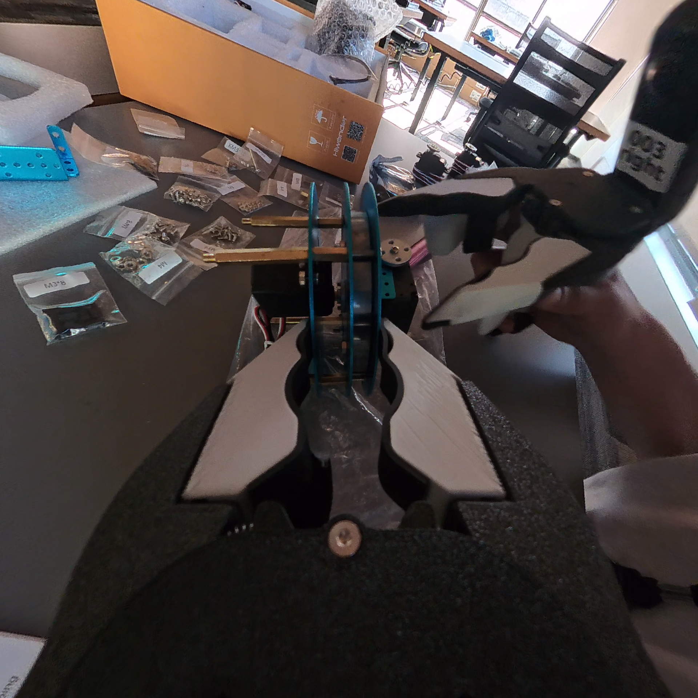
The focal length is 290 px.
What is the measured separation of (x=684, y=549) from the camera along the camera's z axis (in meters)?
0.174

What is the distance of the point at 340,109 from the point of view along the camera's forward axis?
0.320 m

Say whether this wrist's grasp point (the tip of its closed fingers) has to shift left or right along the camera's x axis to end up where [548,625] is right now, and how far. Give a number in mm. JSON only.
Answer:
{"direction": "right", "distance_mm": 29}

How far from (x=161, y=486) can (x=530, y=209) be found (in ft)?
0.804

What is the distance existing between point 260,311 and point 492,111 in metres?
2.269

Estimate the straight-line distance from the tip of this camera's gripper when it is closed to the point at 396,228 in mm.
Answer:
256

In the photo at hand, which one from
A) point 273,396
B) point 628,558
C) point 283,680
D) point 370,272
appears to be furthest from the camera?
point 628,558

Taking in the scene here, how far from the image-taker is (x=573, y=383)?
30.6cm

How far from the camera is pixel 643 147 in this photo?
0.545 feet

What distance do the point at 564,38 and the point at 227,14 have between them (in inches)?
73.24

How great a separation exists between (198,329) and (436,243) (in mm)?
193

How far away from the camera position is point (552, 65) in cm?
149.4

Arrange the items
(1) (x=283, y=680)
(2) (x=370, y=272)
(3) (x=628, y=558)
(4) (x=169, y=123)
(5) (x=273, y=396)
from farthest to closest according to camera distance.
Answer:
(4) (x=169, y=123)
(3) (x=628, y=558)
(2) (x=370, y=272)
(5) (x=273, y=396)
(1) (x=283, y=680)

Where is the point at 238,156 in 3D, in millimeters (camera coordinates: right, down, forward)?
(-122, -212, 322)

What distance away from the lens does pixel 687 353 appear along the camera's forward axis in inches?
59.57

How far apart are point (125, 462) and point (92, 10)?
3695 millimetres

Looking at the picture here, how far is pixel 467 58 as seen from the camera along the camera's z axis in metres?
1.668

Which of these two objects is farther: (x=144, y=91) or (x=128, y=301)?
(x=144, y=91)

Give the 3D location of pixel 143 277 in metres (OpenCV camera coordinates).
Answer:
(-0.144, -0.050, 0.205)

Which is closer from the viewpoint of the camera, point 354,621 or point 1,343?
point 354,621

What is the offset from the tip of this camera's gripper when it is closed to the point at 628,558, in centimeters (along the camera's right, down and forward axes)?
(18.5, 15.3, 4.1)

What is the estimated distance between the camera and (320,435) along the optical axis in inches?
7.42

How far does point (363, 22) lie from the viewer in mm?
443

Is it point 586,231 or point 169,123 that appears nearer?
point 586,231

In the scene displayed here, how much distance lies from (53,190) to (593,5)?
633.2 centimetres

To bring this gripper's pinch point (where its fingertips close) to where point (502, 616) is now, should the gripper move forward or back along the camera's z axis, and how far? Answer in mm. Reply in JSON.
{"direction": "back", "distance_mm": 110}

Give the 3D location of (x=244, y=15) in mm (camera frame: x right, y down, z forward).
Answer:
(-153, -486, 427)
